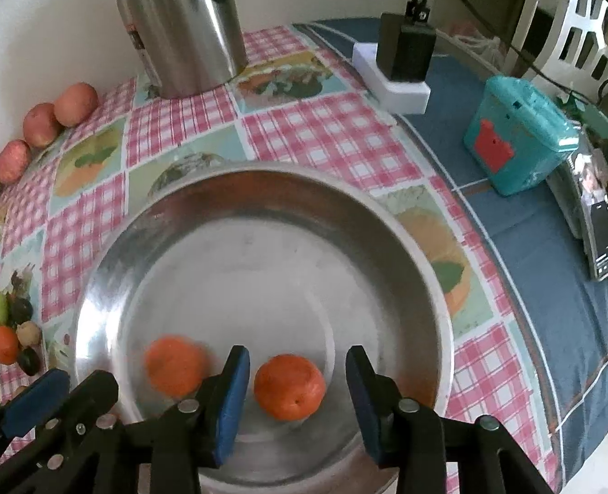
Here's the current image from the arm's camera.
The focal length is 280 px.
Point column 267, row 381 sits 12.4 centimetres from the camera.
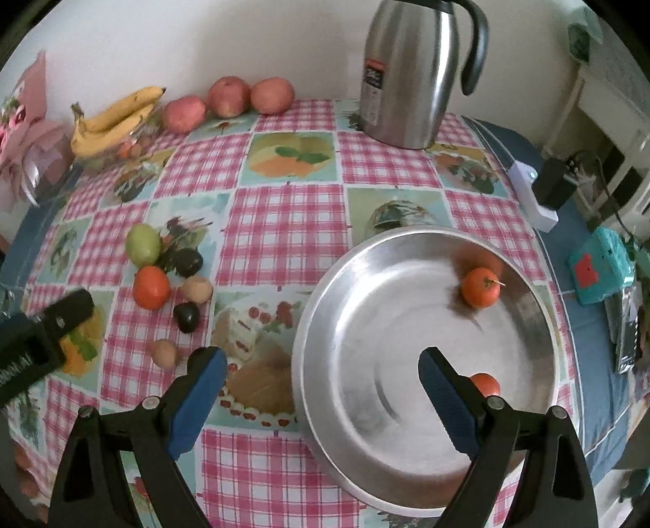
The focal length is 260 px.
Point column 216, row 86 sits 32.4 centimetres from the camera.
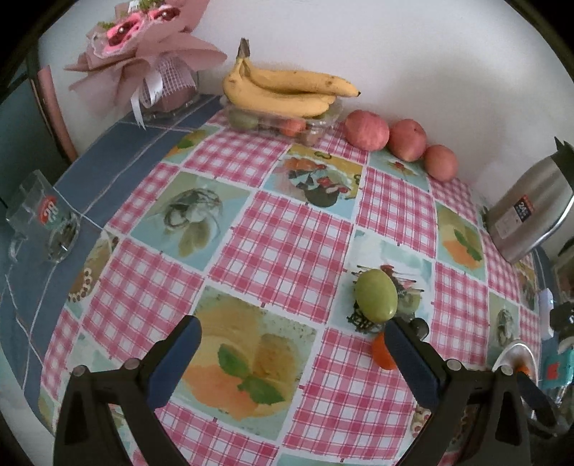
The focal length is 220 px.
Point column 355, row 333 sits 19.2 centimetres from the camera.
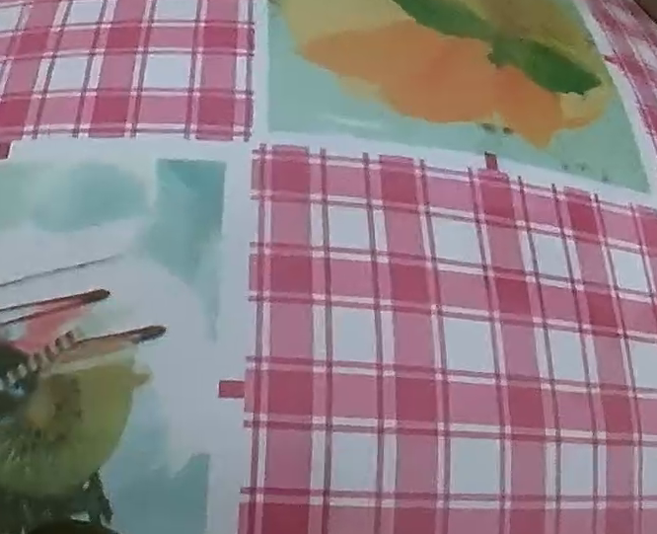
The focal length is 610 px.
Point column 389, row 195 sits 14.2 centimetres from the camera.
